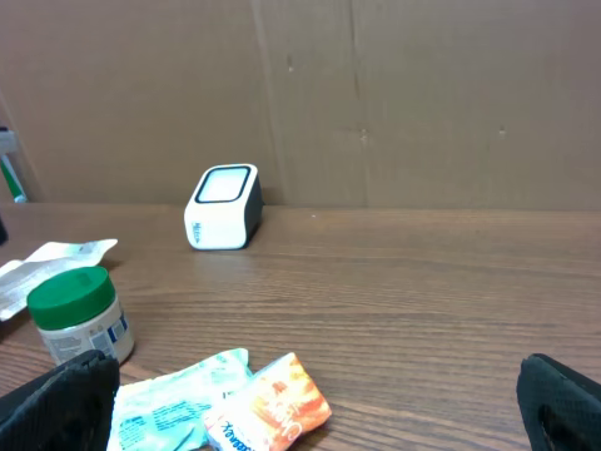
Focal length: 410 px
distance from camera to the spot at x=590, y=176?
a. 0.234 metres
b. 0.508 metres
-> b
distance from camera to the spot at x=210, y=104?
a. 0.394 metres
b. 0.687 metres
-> b
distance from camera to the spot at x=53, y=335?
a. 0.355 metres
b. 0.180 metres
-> a
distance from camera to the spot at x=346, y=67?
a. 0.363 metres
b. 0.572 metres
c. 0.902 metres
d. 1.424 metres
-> b
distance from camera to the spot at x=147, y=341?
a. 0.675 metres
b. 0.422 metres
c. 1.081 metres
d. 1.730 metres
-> b
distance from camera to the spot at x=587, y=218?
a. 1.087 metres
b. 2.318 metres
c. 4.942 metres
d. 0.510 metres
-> d
